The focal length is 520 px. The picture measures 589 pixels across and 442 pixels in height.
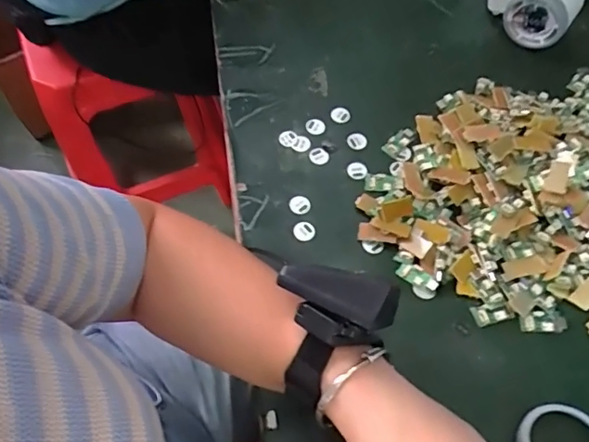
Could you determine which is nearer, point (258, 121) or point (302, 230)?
point (302, 230)

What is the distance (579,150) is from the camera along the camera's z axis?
0.45 metres

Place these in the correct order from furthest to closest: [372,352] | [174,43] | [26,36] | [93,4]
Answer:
[174,43] → [26,36] → [93,4] → [372,352]

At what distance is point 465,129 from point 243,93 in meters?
0.21

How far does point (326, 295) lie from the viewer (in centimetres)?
30.4

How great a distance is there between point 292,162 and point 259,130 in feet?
0.15

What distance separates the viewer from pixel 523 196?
1.421 feet

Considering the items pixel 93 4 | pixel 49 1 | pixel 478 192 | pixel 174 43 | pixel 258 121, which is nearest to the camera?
pixel 478 192

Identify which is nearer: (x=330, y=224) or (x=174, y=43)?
(x=330, y=224)

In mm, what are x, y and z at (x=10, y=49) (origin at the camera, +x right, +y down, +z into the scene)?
(-641, -387, 1173)

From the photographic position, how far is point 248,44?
537 millimetres

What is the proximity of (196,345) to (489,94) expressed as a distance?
36.0cm

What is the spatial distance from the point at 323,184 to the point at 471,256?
0.14 metres

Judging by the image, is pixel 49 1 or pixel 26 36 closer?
pixel 49 1

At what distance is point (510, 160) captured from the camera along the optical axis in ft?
1.47

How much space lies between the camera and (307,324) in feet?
1.02

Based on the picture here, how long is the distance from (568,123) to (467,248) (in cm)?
16.6

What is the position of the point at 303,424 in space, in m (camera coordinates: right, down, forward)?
(0.006, 0.142, 0.361)

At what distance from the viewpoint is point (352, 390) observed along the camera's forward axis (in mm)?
300

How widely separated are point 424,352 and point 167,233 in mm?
209

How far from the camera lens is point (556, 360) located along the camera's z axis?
0.38 meters

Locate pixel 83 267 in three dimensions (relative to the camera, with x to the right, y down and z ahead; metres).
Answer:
(-0.128, 0.028, 0.314)

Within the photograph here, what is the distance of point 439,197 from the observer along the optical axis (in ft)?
1.44
